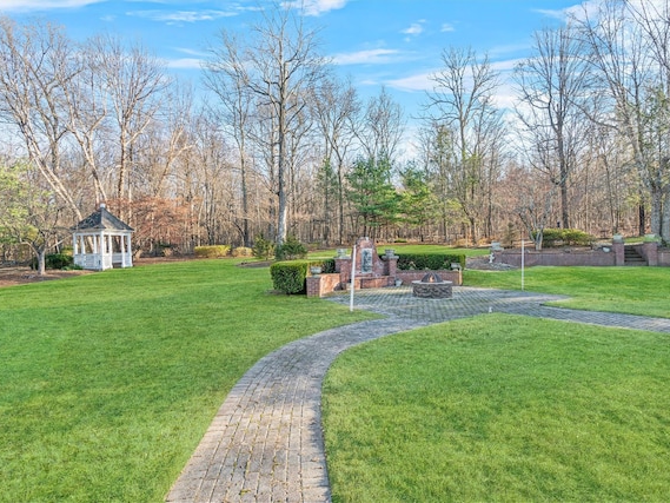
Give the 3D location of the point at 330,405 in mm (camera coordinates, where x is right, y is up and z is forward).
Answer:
(-43, -1554, 3979)

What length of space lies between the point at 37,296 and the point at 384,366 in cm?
1248

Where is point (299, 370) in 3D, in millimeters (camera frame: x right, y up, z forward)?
(-460, -1568, 5225)

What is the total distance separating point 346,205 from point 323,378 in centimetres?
3821

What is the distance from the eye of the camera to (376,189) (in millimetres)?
35133

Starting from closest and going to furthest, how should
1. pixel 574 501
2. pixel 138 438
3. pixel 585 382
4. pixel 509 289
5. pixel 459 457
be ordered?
pixel 574 501
pixel 459 457
pixel 138 438
pixel 585 382
pixel 509 289

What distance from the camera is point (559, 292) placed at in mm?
11631

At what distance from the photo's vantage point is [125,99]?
2912 cm

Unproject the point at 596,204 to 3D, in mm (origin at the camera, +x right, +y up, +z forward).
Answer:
(21388, 3851, 31452)

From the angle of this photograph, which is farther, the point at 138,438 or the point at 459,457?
the point at 138,438

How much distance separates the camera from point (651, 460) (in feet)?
8.96

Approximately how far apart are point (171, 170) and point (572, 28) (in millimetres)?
32210

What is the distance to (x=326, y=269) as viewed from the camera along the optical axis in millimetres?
13559

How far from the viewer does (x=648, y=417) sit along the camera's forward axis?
10.9ft

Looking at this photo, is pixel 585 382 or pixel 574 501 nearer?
pixel 574 501

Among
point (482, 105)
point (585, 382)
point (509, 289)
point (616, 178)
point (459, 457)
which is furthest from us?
point (482, 105)

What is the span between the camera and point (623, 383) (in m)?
4.08

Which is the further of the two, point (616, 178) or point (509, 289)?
point (616, 178)

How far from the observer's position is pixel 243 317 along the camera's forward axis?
343 inches

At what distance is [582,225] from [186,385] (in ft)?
154

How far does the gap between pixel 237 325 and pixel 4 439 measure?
4432mm

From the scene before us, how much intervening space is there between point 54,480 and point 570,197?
35.7 metres

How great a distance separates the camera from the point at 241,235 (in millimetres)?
37487
